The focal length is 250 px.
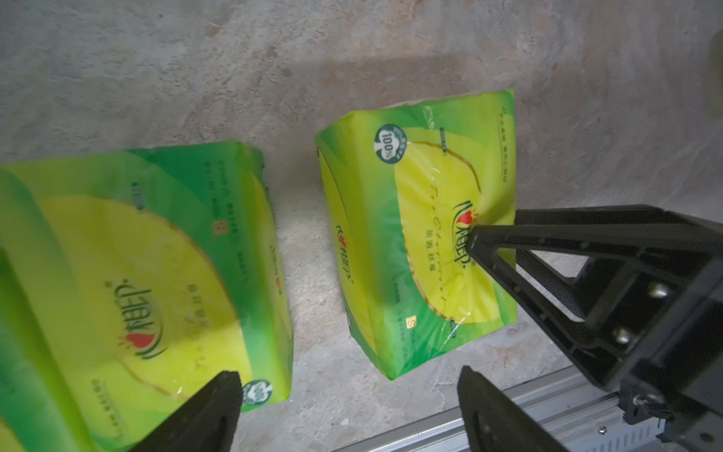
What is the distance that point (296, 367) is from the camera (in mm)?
202

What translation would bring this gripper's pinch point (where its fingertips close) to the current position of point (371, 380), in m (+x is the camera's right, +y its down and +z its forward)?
(0.017, 0.064, 0.122)

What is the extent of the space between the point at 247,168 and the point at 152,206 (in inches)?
1.60

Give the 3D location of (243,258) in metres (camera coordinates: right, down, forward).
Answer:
(-0.049, 0.009, 0.116)

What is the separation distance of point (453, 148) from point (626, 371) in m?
0.111

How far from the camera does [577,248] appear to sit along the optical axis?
0.108m

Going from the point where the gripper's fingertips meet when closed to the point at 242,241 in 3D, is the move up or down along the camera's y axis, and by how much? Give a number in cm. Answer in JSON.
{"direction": "up", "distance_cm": 4.9}

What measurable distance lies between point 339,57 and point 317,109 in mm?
33

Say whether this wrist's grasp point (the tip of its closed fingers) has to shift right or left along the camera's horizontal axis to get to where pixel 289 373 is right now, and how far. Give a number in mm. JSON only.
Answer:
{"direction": "left", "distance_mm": 36}

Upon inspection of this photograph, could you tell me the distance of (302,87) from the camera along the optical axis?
6.34 inches

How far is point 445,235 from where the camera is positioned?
134 mm

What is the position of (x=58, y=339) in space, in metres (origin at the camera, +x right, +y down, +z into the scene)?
(-0.126, 0.041, 0.108)

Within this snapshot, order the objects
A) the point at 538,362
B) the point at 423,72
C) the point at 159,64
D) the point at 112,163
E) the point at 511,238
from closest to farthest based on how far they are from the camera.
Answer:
the point at 112,163 < the point at 511,238 < the point at 159,64 < the point at 423,72 < the point at 538,362

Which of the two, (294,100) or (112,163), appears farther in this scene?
(294,100)

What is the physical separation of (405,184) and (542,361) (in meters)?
0.250

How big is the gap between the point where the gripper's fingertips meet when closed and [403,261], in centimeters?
5.8

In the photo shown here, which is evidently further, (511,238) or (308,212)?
(308,212)

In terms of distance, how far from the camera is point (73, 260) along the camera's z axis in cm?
10.1

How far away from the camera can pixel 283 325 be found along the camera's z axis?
150 millimetres

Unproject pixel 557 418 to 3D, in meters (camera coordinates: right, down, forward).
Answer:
(0.225, 0.183, 0.273)

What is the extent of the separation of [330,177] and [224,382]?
0.098m

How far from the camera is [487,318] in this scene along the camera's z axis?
154 mm

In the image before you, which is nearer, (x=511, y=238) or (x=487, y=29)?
(x=511, y=238)

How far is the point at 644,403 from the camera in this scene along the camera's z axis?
0.285 meters

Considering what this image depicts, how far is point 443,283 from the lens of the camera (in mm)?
139

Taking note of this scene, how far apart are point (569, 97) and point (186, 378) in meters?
0.308

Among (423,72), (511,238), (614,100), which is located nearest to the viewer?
(511,238)
